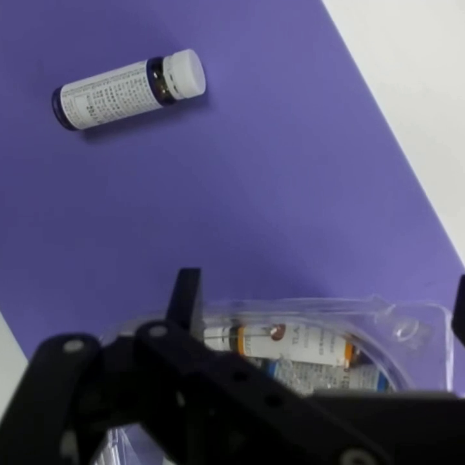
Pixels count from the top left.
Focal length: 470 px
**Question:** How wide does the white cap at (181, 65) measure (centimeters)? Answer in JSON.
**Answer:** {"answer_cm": 2}

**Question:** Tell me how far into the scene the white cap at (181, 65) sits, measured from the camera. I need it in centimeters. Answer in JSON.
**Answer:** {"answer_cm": 23}

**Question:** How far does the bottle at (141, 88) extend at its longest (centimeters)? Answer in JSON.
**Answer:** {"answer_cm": 8}

